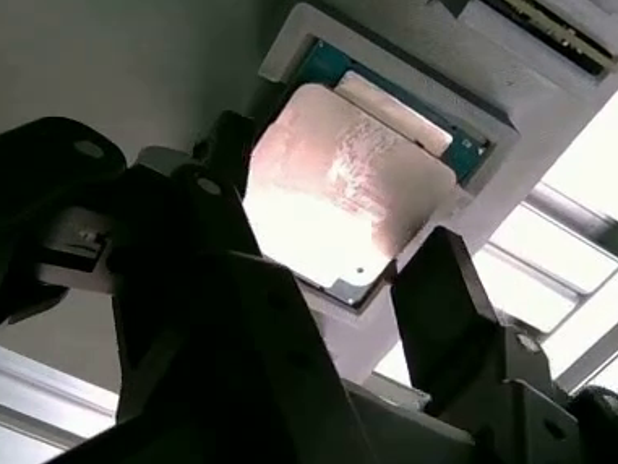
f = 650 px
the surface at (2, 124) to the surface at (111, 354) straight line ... 7.6 centimeters.
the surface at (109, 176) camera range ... 10.8 centimeters.
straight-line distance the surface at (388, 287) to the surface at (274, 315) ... 8.3 centimeters.
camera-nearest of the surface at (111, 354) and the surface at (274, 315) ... The surface at (274, 315).
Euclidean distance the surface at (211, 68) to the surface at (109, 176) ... 5.0 centimeters.
